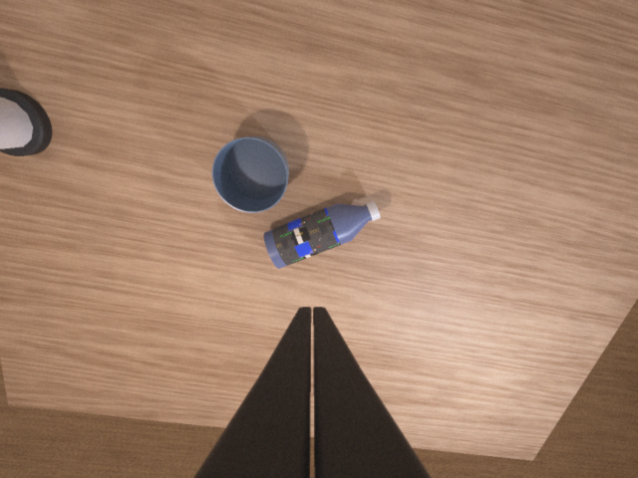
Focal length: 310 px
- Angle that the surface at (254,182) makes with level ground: 0 deg
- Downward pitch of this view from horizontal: 69 deg
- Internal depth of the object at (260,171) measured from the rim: 69 millimetres
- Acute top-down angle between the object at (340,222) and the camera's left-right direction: 22 deg
